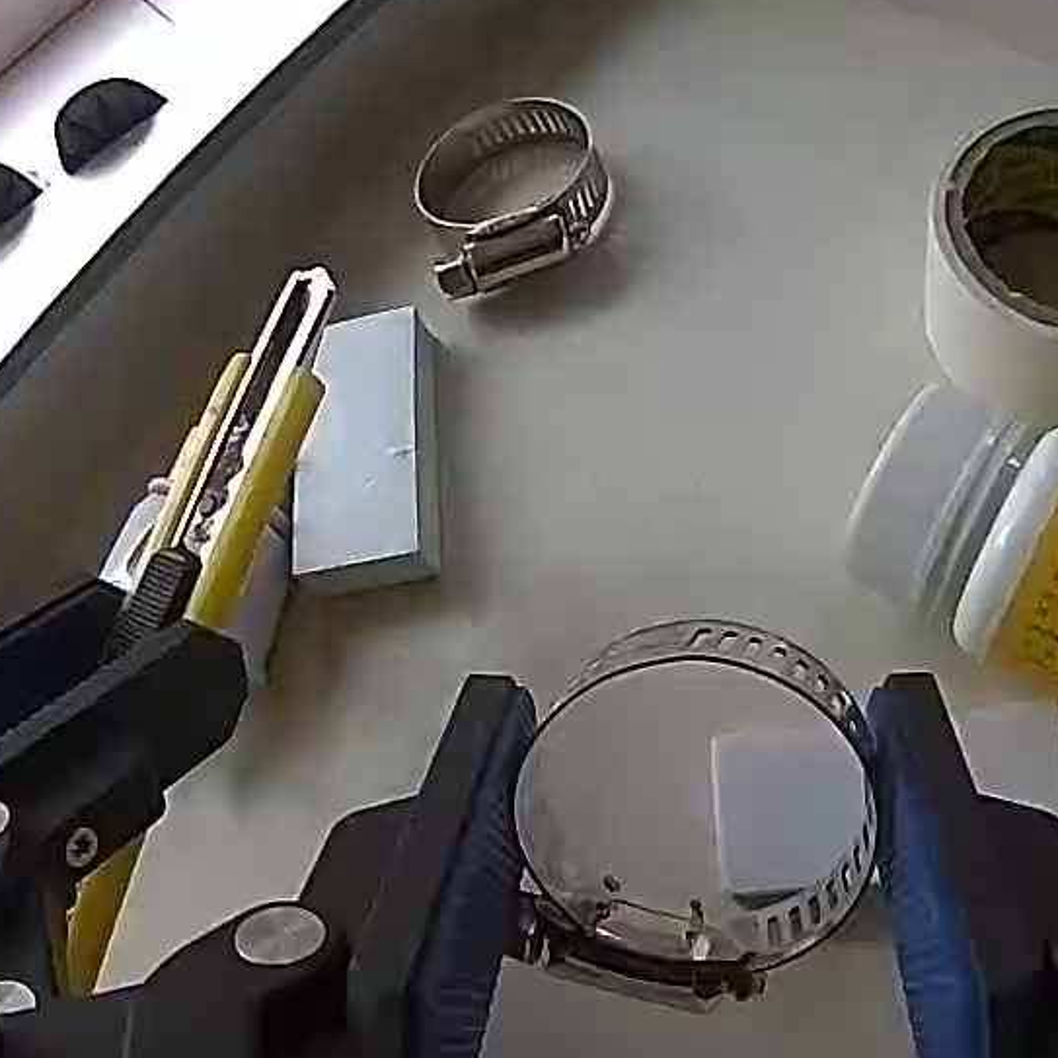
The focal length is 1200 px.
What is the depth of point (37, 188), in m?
0.797
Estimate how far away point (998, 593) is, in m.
0.147
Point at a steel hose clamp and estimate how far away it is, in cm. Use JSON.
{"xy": [544, 234], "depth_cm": 20.9}
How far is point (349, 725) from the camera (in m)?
0.181
